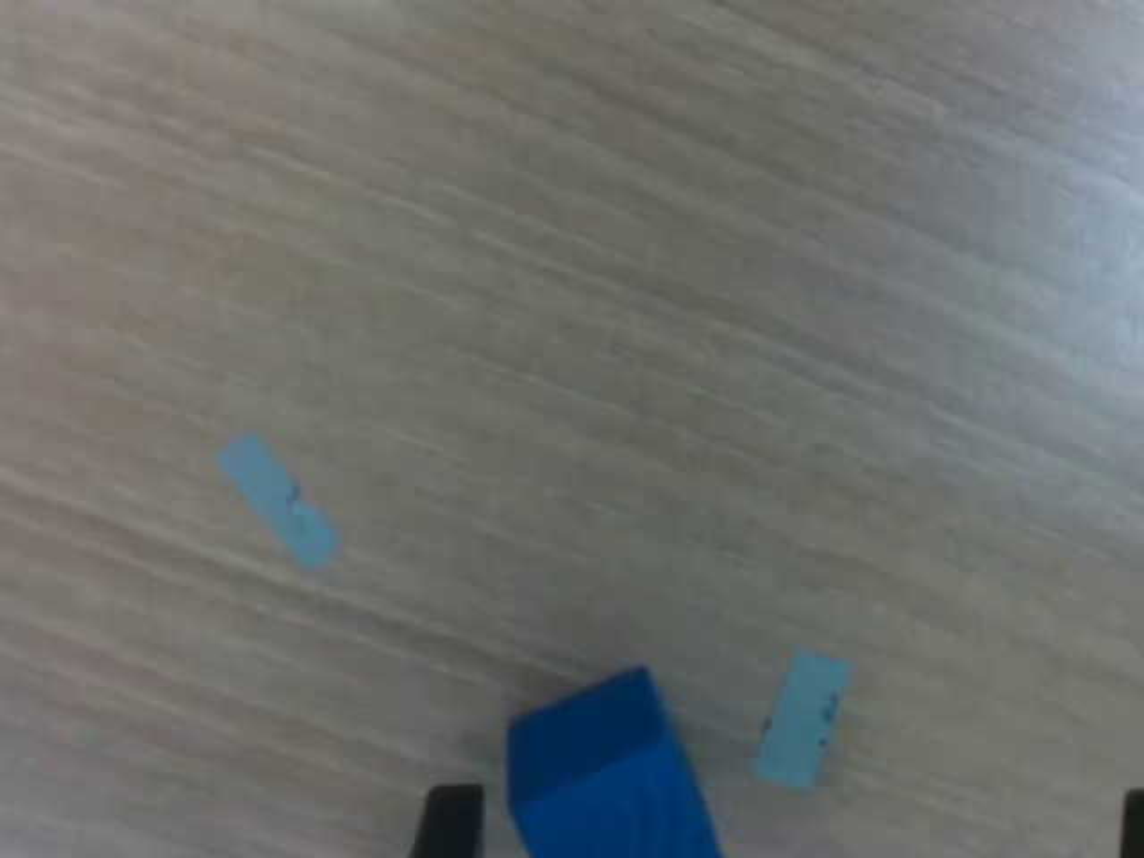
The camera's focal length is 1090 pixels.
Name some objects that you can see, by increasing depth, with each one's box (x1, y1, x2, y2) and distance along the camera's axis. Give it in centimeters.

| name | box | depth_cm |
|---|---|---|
| blue cube | [508, 667, 720, 858] | 15.7 |
| light blue tape piece | [216, 433, 340, 568] | 17.0 |
| light blue tape piece | [754, 652, 849, 790] | 18.4 |

